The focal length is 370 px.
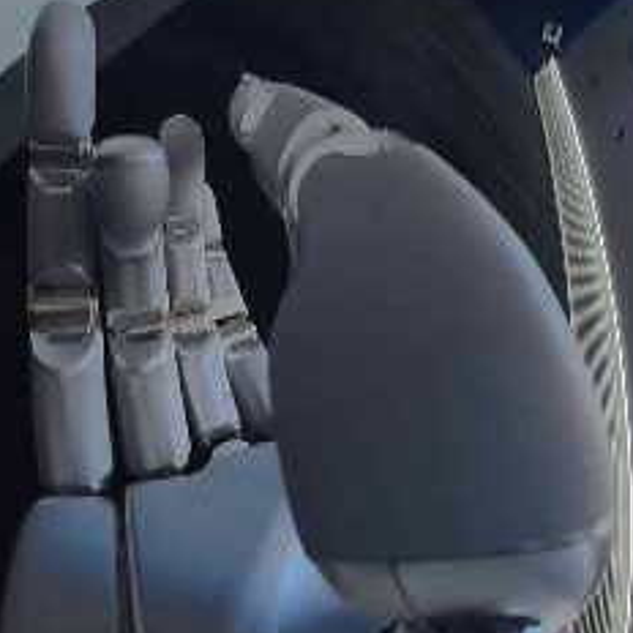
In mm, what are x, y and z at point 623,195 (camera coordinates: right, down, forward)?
(1615, -423, 1485)

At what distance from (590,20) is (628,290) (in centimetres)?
189.9

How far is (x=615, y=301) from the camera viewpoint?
1.37 metres

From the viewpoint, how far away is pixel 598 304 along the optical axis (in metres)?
1.42

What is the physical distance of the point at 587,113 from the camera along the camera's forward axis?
184.7 cm

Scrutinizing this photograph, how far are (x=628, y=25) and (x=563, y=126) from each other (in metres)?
0.88

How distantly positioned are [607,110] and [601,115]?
50mm

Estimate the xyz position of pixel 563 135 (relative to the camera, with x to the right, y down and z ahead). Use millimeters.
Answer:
(1638, -878, 1959)

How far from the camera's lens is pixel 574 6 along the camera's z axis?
1918 mm

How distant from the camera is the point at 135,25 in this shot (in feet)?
0.98

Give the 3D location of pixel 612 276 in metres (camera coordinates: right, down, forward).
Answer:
(1.395, -0.081, 1.412)

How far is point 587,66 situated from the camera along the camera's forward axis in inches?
76.16

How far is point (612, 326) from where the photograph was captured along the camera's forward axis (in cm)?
133.5

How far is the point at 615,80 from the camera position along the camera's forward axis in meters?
1.71

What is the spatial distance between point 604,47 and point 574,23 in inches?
11.98

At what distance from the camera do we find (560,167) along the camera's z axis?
74.69 inches
